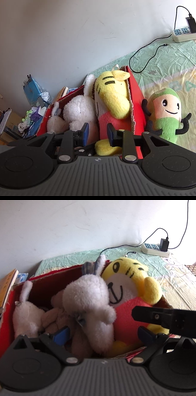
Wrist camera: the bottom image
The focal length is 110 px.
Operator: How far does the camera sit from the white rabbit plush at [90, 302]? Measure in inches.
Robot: about 5.9 inches
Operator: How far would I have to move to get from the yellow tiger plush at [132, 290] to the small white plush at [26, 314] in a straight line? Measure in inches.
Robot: about 7.1 inches
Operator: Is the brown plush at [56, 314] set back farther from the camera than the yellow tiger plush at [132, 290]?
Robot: yes
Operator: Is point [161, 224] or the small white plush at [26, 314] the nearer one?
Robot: the small white plush at [26, 314]
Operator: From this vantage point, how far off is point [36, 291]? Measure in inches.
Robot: about 8.9 inches
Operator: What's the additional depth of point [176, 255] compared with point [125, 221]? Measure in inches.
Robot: about 7.5 inches
